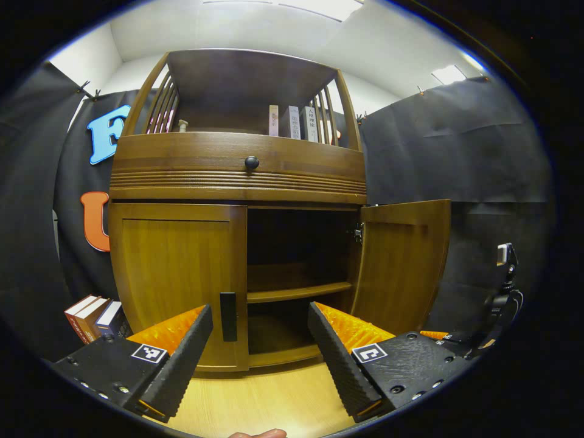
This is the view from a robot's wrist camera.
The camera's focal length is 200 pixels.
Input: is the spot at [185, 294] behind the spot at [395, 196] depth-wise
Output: no
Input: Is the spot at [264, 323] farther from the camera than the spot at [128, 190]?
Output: yes
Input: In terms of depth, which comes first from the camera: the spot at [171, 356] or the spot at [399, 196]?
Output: the spot at [171, 356]
